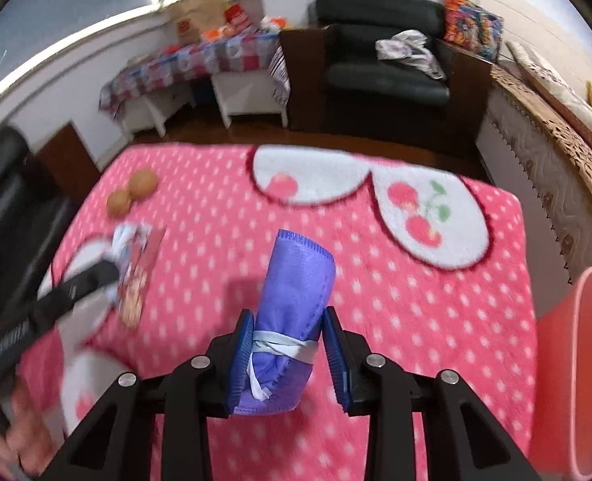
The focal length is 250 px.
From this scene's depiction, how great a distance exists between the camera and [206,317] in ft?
0.535

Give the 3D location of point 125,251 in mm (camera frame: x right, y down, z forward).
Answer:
(-117, 6, 143)

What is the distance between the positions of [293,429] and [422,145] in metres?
1.219

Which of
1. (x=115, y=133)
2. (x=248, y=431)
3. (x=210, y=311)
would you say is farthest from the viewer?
(x=115, y=133)

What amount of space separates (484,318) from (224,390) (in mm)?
179

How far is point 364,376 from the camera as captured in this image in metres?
0.072

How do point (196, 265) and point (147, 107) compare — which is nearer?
point (196, 265)

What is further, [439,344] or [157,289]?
[157,289]

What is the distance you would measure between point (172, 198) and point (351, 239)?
185 millimetres

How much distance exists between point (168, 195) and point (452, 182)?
29.2cm

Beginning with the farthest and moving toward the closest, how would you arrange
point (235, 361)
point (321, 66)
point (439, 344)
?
point (321, 66) > point (439, 344) > point (235, 361)

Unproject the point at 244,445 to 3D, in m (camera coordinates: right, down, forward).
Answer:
(-0.030, 0.123, 0.111)

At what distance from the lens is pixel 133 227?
6.08 inches

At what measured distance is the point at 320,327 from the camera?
0.370ft

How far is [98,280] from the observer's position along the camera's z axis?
12.1 cm

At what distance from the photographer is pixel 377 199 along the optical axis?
0.209m

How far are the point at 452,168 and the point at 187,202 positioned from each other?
3.752 feet

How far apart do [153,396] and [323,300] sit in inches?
3.29

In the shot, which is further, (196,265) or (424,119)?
(424,119)

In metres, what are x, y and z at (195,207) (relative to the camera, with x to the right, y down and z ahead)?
(-0.096, -0.032, 0.226)

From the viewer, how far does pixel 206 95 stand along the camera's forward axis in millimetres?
1570

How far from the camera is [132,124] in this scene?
4.465 feet

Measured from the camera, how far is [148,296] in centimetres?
17.5
